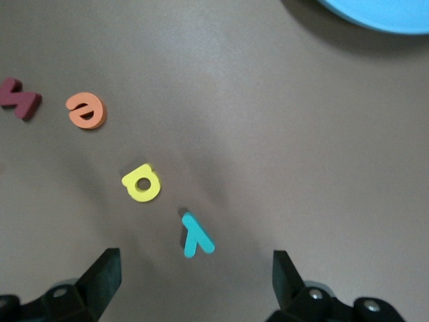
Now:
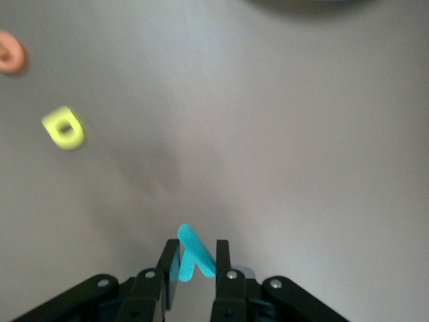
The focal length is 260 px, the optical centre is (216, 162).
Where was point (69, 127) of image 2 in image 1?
[146, 182]
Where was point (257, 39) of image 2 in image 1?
[339, 83]
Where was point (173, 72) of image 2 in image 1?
[252, 120]
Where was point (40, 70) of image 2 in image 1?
[118, 124]
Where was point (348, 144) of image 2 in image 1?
out of view
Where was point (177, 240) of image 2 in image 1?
on the gripper
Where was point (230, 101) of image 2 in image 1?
[312, 148]
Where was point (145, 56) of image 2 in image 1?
[224, 105]
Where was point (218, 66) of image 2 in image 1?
[298, 113]
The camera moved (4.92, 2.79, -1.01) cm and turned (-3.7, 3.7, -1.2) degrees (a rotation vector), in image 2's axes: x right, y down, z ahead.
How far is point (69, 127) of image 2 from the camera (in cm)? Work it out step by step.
Same point in image 1: (146, 182)
Lens distortion: small
Without the rotation = (146, 182) rotated by (3.7, -3.7, 1.2) degrees = (128, 164)
Disparity in x = 128 − 69 = 59 px
Pixels from centre = 128 − 216 = -88 px
Depth = (focal length × move right − pixels from centre × move ahead) / disparity = (260 × 4.92 − (-88) × (-1.01)) / 59 = (1279.2 − 88.88) / 59 = 1190.32 / 59 = 20.2 cm
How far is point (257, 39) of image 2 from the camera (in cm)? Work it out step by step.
Same point in image 1: (339, 83)
Lens distortion: small
Without the rotation = (339, 83) rotated by (3.7, -3.7, 1.2) degrees = (323, 69)
Disparity in x = 323 − 257 = 66 px
Pixels from centre = 323 − 216 = 107 px
Depth = (focal length × move right − pixels from centre × move ahead) / disparity = (260 × 4.92 − 107 × (-1.01)) / 66 = (1279.2 − (-108.07)) / 66 = 1387.27 / 66 = 21.0 cm
